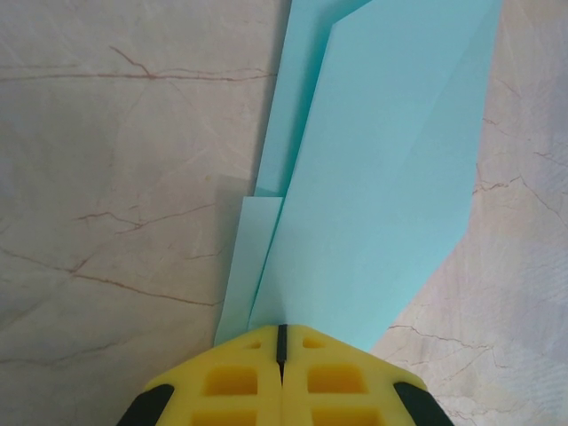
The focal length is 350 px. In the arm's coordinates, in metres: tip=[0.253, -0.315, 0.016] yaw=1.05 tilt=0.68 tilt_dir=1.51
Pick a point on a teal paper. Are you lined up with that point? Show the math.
Teal paper: at (259, 212)
Where the gripper would land if it went straight down: (276, 342)
Gap right in the image ≈ -0.006 m
Gap up in the image ≈ 0.036 m
Image right, in the arm's axes = (cos(yaw), sin(yaw)) = (cos(1.05), sin(1.05)) = (0.498, 0.867)
Image up, in the arm's axes = (-sin(yaw), cos(yaw)) = (-0.867, 0.498)
Move = gap right * image right + gap up * image up = -0.006 * (0.498, 0.867) + 0.036 * (-0.867, 0.498) = (-0.034, 0.013) m
New position = tip + move = (0.253, -0.315) + (-0.034, 0.013) = (0.219, -0.302) m
Length of the move = sqrt((-0.034)^2 + 0.013^2) = 0.036 m
Lined up (within 0.02 m)? 0.036 >= 0.02, so no
